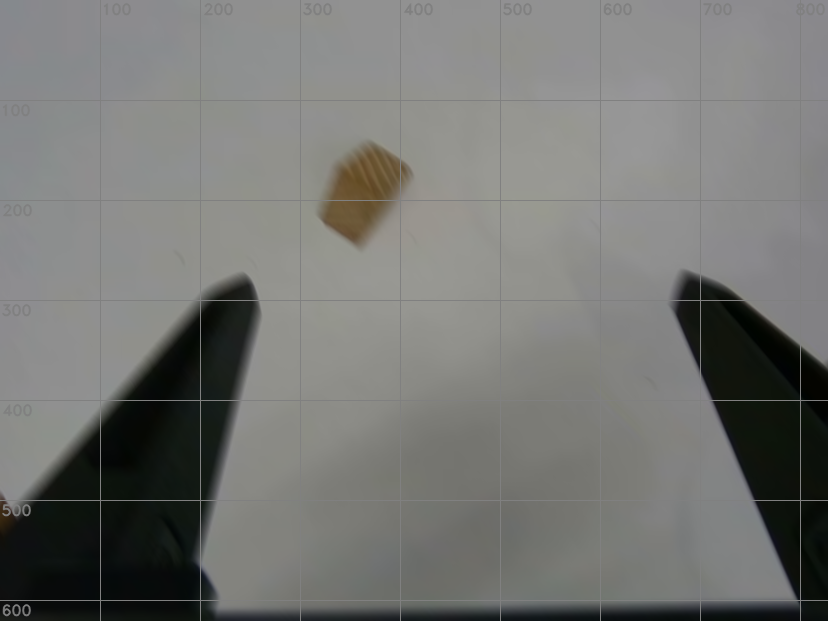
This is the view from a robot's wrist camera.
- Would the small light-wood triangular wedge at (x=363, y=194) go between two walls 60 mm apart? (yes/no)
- Yes
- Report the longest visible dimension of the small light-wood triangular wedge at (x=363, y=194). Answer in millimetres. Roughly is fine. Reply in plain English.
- Measured along its longest side, the small light-wood triangular wedge at (x=363, y=194) is about 48 mm.
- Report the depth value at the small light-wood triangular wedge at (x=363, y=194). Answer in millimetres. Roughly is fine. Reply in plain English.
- The distance between the camera and the small light-wood triangular wedge at (x=363, y=194) comes out to 261 mm.
